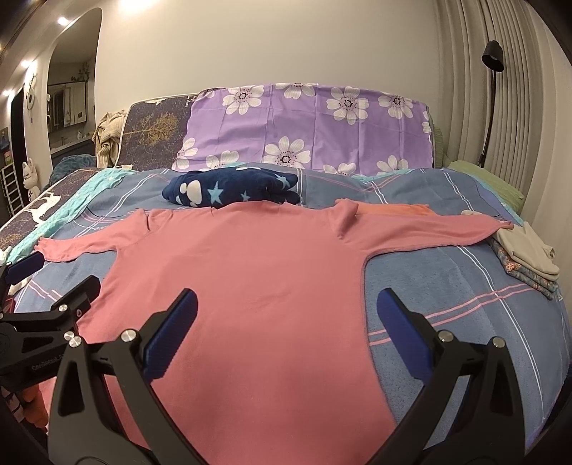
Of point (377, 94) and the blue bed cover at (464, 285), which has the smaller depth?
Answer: the blue bed cover at (464, 285)
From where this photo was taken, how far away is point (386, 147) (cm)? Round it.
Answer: 106 cm
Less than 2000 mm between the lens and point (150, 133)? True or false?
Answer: true
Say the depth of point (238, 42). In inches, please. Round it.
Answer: 39 in
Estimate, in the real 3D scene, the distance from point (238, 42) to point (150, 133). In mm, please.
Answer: 797 mm
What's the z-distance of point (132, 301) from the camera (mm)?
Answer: 228 mm
